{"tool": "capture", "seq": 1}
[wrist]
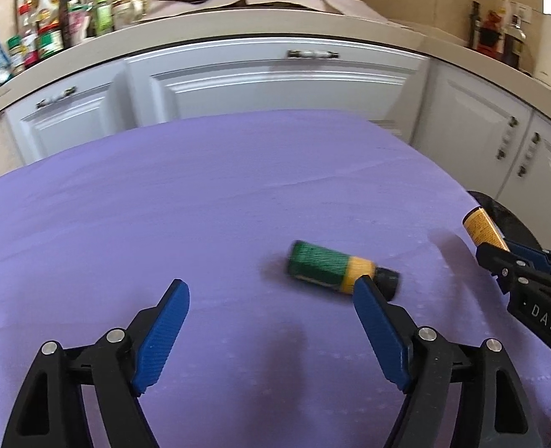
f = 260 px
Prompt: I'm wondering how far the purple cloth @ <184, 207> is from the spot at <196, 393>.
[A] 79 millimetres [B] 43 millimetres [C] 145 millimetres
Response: C

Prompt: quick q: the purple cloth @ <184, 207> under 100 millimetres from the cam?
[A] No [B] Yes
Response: A

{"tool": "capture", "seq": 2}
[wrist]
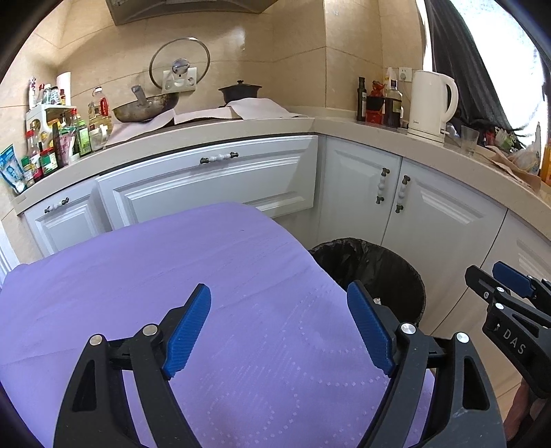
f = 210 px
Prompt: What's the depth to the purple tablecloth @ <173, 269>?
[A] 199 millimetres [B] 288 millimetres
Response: B

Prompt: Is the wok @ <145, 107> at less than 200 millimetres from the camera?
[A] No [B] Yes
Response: A

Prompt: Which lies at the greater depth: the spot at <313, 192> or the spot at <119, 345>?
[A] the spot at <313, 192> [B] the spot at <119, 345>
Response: A

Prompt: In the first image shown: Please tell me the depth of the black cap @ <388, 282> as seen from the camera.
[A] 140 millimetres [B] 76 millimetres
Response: A

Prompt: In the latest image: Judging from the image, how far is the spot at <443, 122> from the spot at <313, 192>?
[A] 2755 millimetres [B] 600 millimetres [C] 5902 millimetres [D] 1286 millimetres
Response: B

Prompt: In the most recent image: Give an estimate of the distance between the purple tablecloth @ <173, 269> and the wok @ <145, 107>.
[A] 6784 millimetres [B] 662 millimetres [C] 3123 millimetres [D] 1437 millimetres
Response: B

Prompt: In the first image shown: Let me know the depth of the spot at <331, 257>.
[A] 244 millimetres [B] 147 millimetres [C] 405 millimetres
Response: B

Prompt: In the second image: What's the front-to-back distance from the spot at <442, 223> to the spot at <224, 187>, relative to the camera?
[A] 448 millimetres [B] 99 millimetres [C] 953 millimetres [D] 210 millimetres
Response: D

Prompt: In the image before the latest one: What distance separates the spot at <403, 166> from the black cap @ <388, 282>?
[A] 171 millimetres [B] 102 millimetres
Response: A

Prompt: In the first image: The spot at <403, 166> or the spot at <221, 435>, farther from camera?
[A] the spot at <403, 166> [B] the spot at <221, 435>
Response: A

